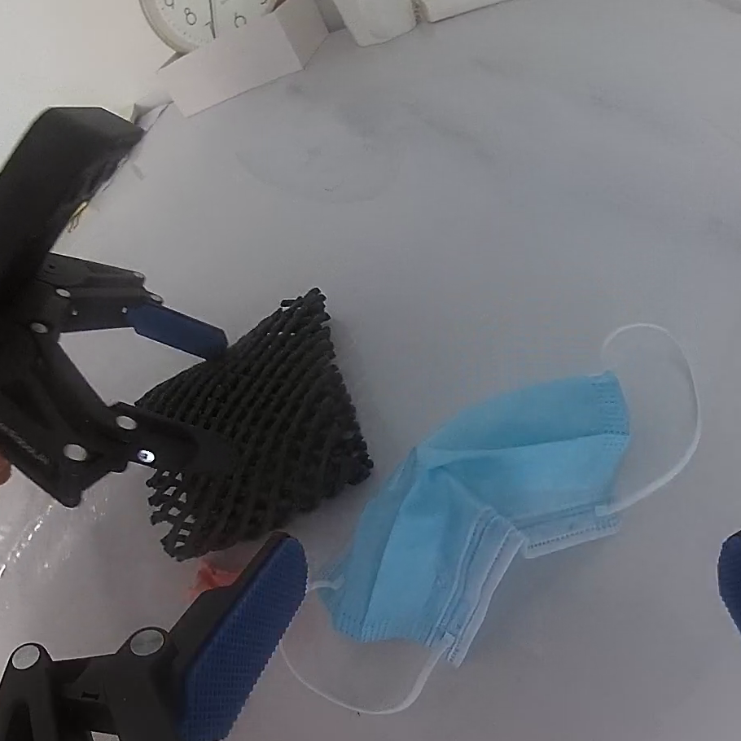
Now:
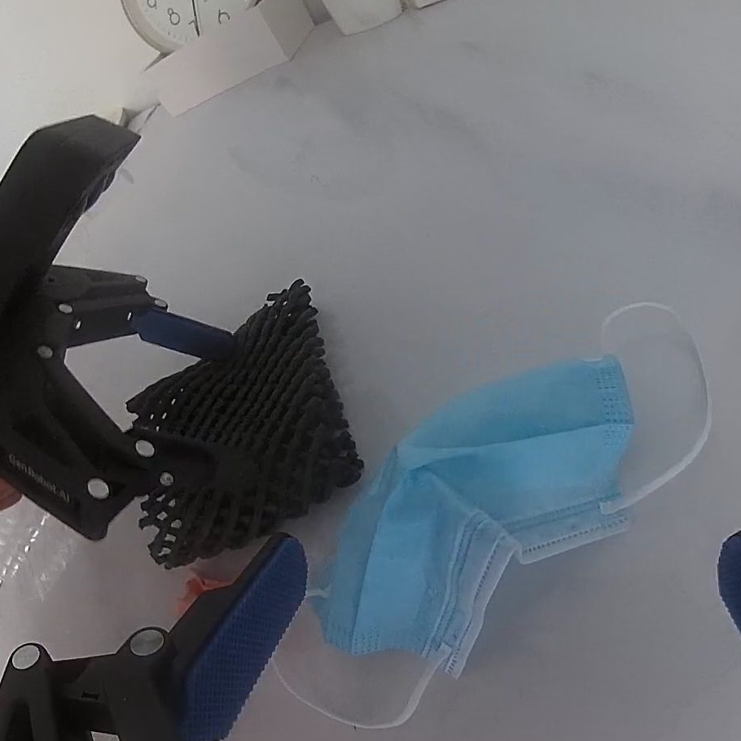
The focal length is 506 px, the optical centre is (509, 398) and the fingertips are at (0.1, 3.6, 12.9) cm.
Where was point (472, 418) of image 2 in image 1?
[487, 424]
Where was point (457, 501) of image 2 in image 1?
[470, 499]
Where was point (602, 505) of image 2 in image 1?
[598, 508]
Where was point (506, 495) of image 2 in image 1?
[514, 495]
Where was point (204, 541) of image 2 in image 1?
[219, 534]
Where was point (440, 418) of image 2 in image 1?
[457, 424]
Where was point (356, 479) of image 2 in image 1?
[366, 477]
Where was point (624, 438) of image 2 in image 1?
[620, 447]
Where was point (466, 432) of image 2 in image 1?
[481, 437]
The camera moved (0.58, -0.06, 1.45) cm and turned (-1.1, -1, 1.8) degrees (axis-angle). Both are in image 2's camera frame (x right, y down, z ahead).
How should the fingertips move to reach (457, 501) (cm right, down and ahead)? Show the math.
In image 1: (470, 499)
Lens distortion: small
With the camera's turn undone = (470, 499) rotated by (1.1, 1, -1.8) degrees = (482, 490)
Disparity in x = 482 - 457 = 25 px
Pixels from centre = 482 - 509 = -27 px
Depth = (focal length * move right - pixels from centre * move ahead) / disparity = (506 * 0.58 - (-27) * 1.45) / 25 = (293.48 - (-39.15)) / 25 = 332.63 / 25 = 13.3 cm
Right of the camera = (x - centre x) * depth / focal length = (457 - 509) * 13.3 / 506 = -1.4 cm
Down from the camera = (y - centre y) * depth / focal length = (501 - 398) * 13.3 / 506 = 2.7 cm
Offset = (right, down, depth) - fingertips = (-1.4, 2.7, 13.3) - (0.1, 3.6, 12.9) = (-1.5, -0.9, 0.4) cm
Would closing now pinch that exact spot? maybe
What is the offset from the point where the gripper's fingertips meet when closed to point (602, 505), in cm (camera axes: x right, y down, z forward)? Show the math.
In image 1: (598, 508)
Lens distortion: small
With the camera's turn undone = (598, 508) rotated by (1.1, 1, -1.8) degrees = (610, 495)
Disparity in y = 495 - 505 = -10 px
Pixels from centre = 495 - 398 = 97 px
Depth = (focal length * move down - pixels from centre * move ahead) / disparity = (506 * (-0.06) - 97 * 1.45) / (-10) = (-30.36 - 140.65) / (-10) = -171.01 / (-10) = 17.1 cm
Right of the camera = (x - centre x) * depth / focal length = (602 - 509) * 17.1 / 506 = 3.1 cm
Down from the camera = (y - centre y) * depth / focal length = (505 - 398) * 17.1 / 506 = 3.6 cm
Offset = (right, down, depth) - fingertips = (3.1, 3.6, 17.1) - (0.1, 3.6, 12.9) = (3.0, 0.0, 4.2) cm
Would closing now pinch that exact spot? no
